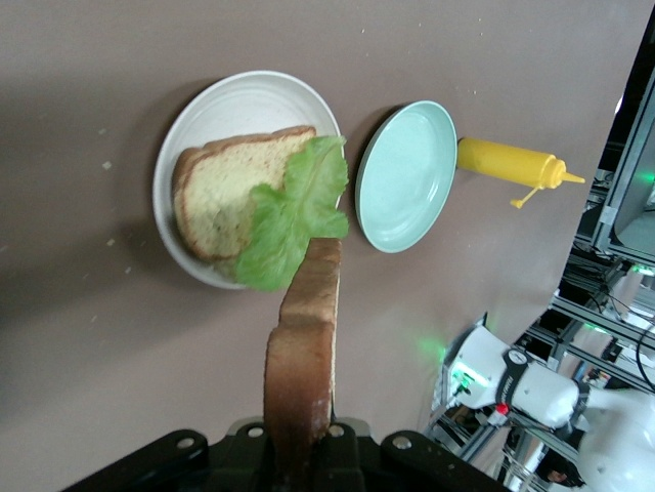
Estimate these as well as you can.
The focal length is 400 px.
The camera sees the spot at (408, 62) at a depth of 48.2 centimeters.
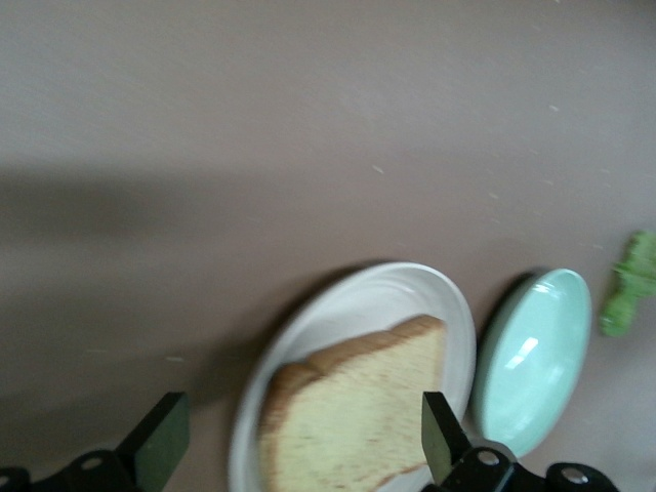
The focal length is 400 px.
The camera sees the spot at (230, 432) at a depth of 22.8 centimeters.
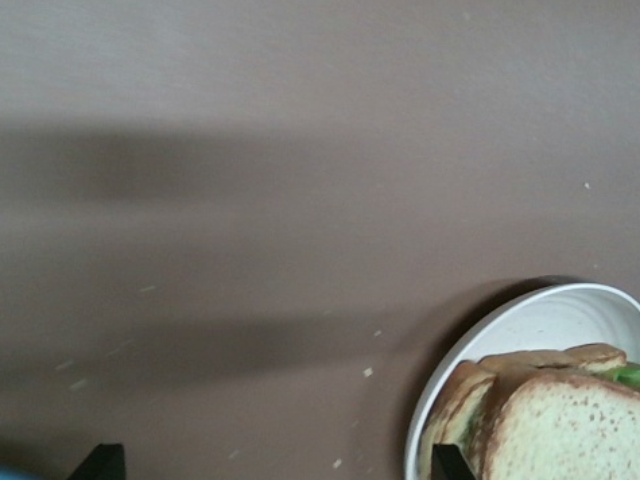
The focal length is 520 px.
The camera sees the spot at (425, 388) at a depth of 31.0 centimeters.
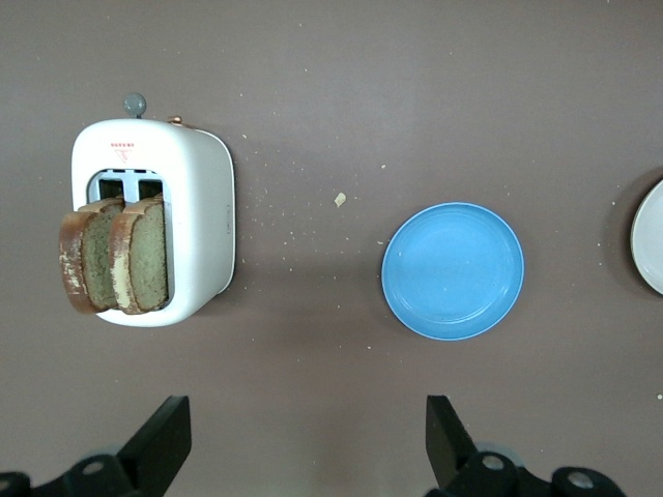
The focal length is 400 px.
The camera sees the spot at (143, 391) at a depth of 62.6 centimeters.
